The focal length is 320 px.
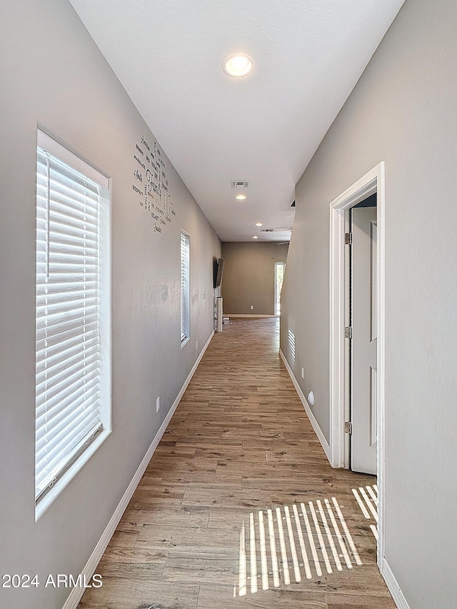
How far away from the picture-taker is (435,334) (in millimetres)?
1147

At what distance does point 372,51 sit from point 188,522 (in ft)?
9.08

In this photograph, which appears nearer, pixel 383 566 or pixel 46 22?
pixel 46 22

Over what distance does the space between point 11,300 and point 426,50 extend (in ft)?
5.53

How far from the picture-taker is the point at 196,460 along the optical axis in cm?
258

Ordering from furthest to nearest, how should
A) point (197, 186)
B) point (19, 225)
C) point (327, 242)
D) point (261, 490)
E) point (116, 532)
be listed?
point (197, 186) > point (327, 242) > point (261, 490) > point (116, 532) > point (19, 225)

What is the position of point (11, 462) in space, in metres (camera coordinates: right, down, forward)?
(-0.70, 0.51, 1.04)

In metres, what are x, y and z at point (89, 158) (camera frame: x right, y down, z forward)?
(-0.67, -0.70, 1.55)

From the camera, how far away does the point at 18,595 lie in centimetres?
106

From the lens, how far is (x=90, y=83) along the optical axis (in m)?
1.55

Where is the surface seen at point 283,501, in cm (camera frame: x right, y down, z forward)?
(35, 128, 209)

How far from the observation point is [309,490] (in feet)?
7.22

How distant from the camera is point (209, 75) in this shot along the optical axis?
6.07 ft

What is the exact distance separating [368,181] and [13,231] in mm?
1646

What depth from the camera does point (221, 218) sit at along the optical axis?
648 cm

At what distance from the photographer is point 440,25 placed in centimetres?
108

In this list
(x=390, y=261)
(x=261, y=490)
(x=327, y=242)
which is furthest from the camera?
(x=327, y=242)

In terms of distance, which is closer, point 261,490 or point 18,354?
point 18,354

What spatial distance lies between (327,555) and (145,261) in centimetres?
214

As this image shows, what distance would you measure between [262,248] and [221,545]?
1005 centimetres

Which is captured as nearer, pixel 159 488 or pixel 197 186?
pixel 159 488

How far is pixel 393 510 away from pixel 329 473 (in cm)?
99

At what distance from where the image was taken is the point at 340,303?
243cm
